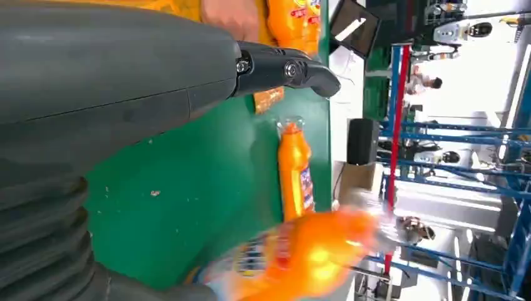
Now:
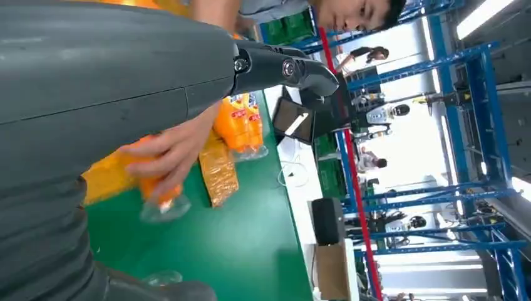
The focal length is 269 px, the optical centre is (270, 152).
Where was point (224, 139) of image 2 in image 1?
[278, 41]
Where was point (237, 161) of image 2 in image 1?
hidden
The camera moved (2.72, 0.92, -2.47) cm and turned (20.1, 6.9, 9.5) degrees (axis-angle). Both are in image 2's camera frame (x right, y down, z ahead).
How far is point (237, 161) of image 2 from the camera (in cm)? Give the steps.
Same point in image 1: hidden, so can't triangulate
Depth ≈ 66.1 cm
